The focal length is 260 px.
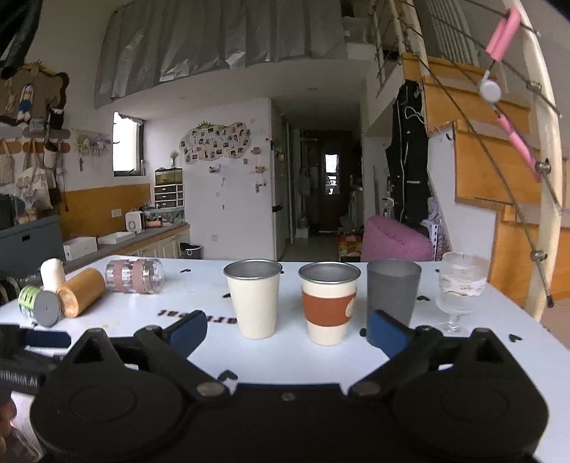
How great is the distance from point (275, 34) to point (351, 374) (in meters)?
2.179

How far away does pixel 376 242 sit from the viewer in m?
1.174

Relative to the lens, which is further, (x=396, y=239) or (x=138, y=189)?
(x=138, y=189)

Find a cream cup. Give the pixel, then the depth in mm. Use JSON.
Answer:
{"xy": [254, 299], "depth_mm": 331}

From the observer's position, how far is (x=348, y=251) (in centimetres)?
282.3

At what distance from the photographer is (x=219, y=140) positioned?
2.734 metres

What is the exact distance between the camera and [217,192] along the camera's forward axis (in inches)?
113.32

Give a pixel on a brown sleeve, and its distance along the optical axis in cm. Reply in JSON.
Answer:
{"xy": [328, 305], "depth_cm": 31.0}

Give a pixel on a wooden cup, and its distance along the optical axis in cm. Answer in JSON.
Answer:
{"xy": [82, 292], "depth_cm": 38.2}

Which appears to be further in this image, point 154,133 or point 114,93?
point 154,133

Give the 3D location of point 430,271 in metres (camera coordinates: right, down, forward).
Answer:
(0.347, 0.060, 0.598)

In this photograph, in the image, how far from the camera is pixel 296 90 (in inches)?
91.23

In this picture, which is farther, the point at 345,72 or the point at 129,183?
the point at 129,183

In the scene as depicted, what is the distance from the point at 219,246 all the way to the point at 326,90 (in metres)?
2.090

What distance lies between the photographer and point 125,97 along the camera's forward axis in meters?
1.830

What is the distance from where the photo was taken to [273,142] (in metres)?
2.777

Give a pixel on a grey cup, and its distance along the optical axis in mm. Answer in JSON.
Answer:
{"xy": [392, 289], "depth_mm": 291}

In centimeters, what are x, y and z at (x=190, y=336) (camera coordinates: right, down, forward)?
(-4.7, 4.2, 11.2)

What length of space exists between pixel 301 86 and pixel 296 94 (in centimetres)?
26.2

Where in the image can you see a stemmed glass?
[460,290]

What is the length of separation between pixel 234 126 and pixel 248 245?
4.440ft

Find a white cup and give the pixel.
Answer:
(52, 273)

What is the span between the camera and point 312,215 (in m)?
4.709
